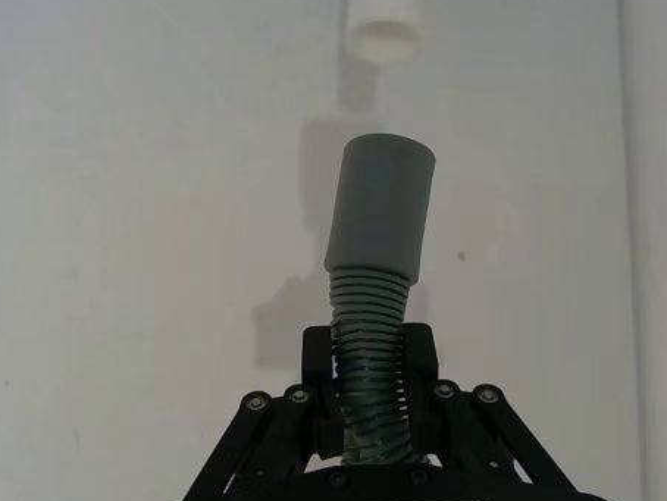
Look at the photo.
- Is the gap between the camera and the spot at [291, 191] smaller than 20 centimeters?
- no
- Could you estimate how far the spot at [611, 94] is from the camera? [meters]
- around 0.395 meters
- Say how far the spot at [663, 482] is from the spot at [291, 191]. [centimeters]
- around 29.5 centimeters
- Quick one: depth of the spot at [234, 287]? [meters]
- around 0.300 meters
